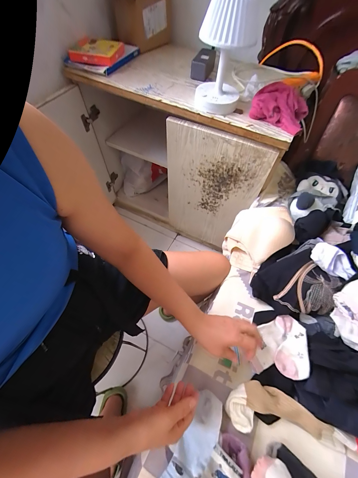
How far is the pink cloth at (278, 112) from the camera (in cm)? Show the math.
Endpoints: (254, 95), (306, 116)
True span ≈ 15.3 cm
Apparent span = √((306 - 254)² + (116 - 95)²) = 56 px
Focal length ≈ 200 px
Distance = focal length · true span / apparent span = 200 · 15.3 / 56 = 54.6 cm
